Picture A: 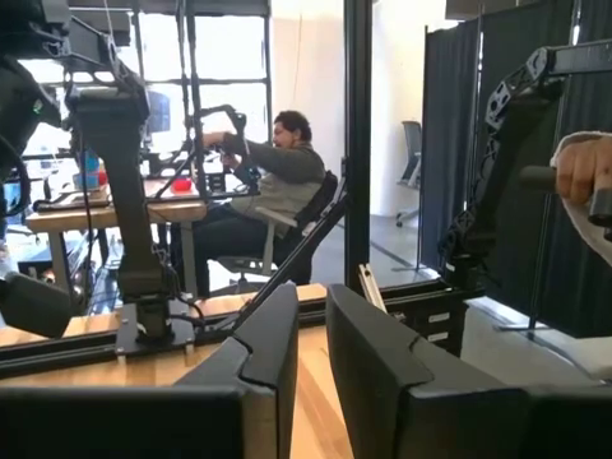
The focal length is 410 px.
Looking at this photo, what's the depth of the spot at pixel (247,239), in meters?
2.46 m
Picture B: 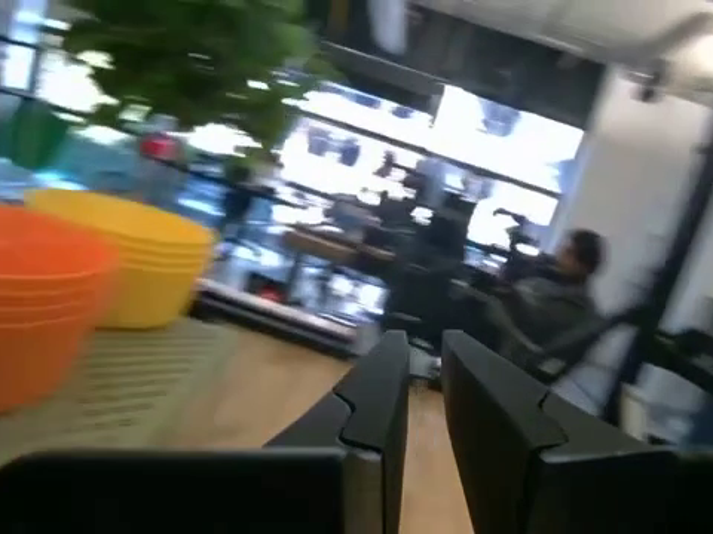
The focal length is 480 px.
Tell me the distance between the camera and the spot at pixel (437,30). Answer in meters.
4.61 m
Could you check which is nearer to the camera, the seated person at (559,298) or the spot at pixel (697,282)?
the seated person at (559,298)
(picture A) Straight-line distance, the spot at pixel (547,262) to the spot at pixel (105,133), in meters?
2.59 m
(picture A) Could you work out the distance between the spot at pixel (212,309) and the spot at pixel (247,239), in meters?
1.66 m
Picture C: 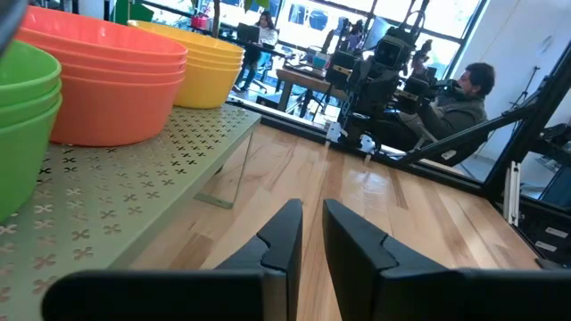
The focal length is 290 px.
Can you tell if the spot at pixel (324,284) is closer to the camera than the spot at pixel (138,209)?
nope
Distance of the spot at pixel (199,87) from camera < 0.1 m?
nope
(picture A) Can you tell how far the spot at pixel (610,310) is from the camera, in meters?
2.19 m
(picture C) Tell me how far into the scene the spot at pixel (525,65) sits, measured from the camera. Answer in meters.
3.55 m
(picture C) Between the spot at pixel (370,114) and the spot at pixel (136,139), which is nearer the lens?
the spot at pixel (136,139)
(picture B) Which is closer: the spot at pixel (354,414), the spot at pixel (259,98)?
the spot at pixel (354,414)
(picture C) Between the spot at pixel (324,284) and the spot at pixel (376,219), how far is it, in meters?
0.20 m
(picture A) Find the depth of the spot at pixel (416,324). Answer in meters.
0.83 m
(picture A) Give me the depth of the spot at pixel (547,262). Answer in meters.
2.47 m
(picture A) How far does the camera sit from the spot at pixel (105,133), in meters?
0.49 m
